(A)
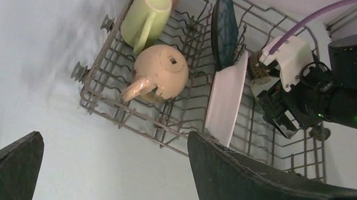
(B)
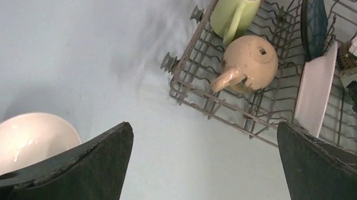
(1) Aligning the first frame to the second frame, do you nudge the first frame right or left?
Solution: right
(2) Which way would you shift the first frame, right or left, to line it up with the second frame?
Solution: right
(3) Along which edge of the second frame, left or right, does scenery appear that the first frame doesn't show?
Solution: left
